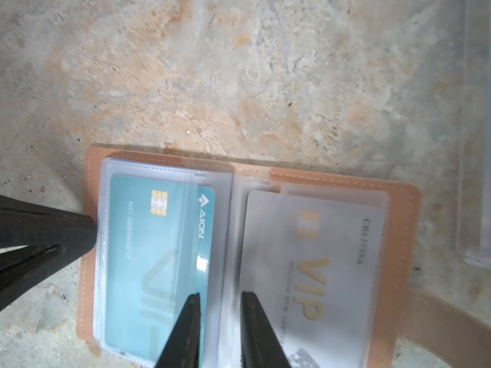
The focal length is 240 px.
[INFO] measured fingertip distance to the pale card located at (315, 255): 4.9 cm
